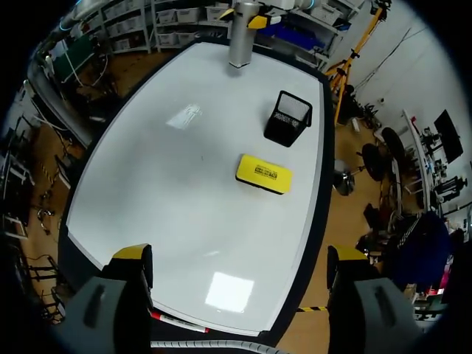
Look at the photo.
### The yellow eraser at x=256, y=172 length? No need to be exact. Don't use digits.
One hundred nine millimetres.

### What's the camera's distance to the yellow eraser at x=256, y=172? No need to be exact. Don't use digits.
Two hundred ninety-nine millimetres.

